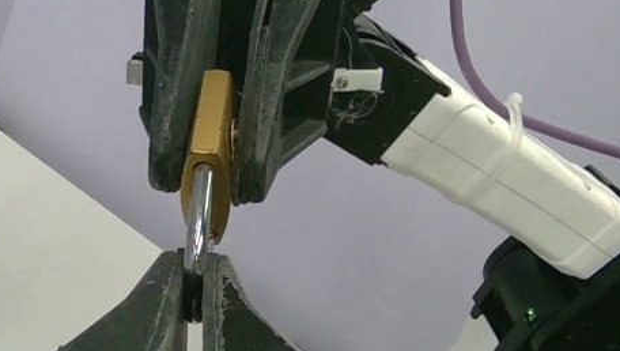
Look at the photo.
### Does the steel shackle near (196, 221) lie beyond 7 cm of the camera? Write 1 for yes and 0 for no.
1

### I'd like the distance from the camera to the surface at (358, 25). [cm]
30.3 cm

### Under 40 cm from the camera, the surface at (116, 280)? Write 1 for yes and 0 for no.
0

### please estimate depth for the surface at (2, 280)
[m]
0.648 m

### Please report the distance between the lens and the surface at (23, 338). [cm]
60.3 cm

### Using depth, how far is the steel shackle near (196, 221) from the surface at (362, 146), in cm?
19.6 cm

